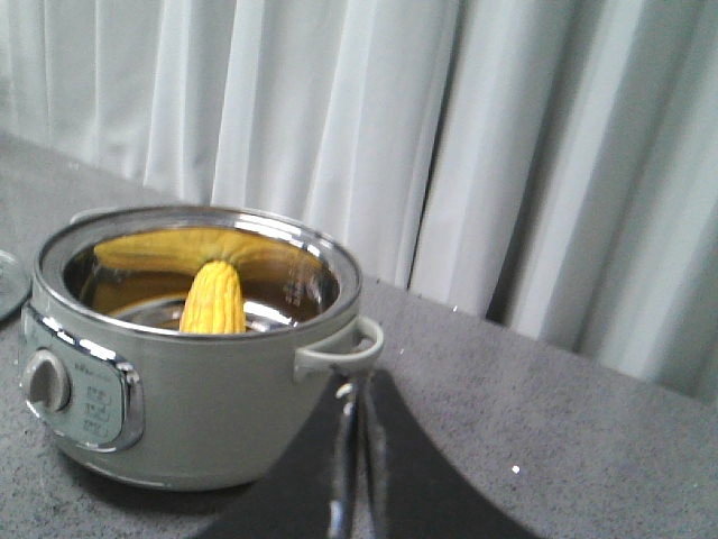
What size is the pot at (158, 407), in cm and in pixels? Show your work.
Actual span ≈ 22.1 cm
Opposite edges: (24, 337), (372, 360)
Span in pixels = √((372 − 24)² + (360 − 337)²) = 349 px
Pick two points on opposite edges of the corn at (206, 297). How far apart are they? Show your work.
Actual span ≈ 4.3 cm
Opposite edges: (187, 297), (241, 297)
Span in pixels = 241 − 187 = 54 px
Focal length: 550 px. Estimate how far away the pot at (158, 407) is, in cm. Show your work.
Distance = focal length × actual span / span in pixels = 550 × 22.1 / 349 = 34.8 cm
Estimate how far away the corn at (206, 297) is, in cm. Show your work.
Distance = focal length × actual span / span in pixels = 550 × 4.3 / 54 = 43.8 cm
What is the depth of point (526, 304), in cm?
70.3
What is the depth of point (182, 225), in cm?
51.4
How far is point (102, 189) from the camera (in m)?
0.903
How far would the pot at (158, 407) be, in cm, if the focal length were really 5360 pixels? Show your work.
Distance = focal length × actual span / span in pixels = 5360 × 22.1 / 349 = 339.4 cm
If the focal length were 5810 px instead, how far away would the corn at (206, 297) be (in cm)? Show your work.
Distance = focal length × actual span / span in pixels = 5810 × 4.3 / 54 = 462.6 cm
